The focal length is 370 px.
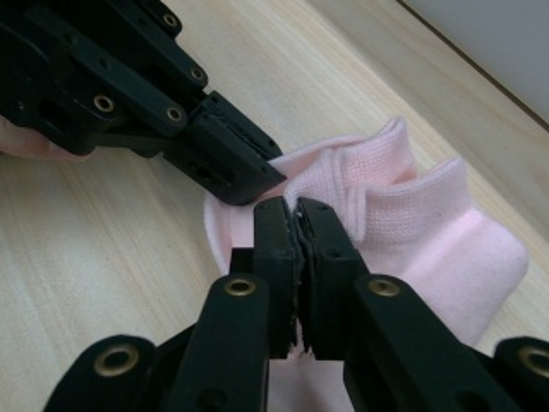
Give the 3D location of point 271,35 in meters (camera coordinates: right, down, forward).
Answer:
(-0.001, -0.088, 0.193)

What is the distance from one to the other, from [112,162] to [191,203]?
0.135 feet

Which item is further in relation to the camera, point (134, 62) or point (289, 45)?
point (289, 45)

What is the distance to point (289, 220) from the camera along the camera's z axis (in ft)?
0.330

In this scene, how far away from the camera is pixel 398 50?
0.191m

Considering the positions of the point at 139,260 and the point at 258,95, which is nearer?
the point at 139,260

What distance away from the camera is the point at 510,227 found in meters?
0.155

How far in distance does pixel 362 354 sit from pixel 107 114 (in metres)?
0.086

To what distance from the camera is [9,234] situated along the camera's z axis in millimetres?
145

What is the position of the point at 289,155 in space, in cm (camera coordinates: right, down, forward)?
(0.5, -1.7, 12.6)

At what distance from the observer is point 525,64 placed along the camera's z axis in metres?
0.164

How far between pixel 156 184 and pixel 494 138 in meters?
0.152

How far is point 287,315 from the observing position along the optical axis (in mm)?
79

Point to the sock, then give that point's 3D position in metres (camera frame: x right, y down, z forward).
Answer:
(410, 224), at (0.042, 0.006, 0.117)

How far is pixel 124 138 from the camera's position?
0.360ft

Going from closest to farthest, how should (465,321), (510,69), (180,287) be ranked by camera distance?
(465,321) → (180,287) → (510,69)

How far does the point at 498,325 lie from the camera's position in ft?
0.440

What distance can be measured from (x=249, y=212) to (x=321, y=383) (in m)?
0.065
